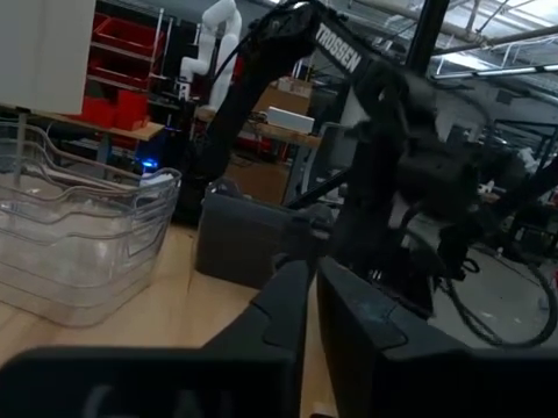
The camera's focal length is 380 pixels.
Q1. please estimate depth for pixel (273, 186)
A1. It's 111.4 in away.

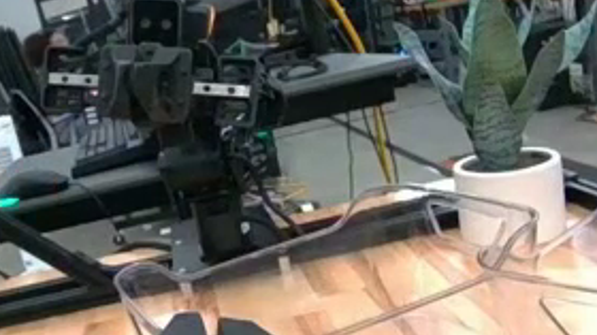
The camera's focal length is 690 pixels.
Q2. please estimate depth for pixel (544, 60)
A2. It's 26.6 in away.

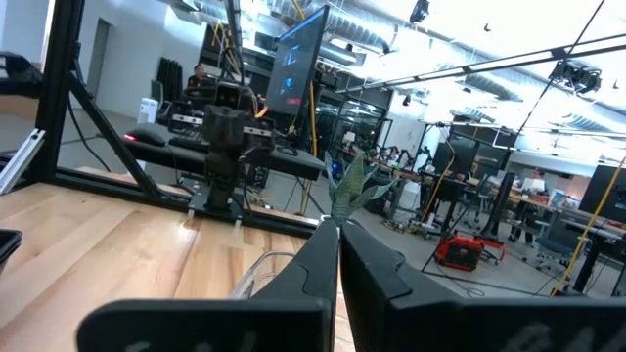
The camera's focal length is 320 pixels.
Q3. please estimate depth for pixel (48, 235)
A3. It's 18.8 in away.

